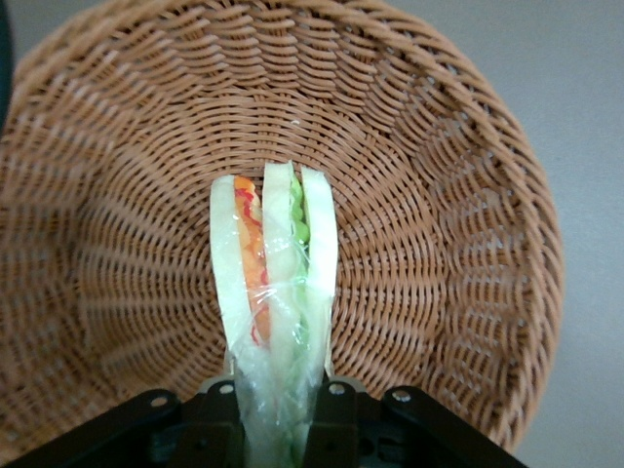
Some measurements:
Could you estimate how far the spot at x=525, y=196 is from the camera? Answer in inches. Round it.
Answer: 7
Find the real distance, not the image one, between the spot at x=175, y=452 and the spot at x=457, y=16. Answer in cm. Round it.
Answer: 25
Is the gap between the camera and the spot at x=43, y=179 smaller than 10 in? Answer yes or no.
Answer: Yes.
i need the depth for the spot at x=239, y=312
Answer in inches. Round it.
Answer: 5
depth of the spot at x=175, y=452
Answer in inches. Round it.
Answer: 3
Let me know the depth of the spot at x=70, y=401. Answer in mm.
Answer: 211
